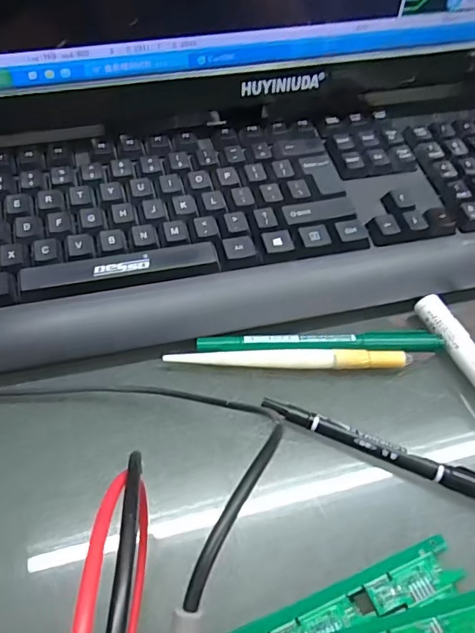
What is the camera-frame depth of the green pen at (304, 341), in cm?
27.3
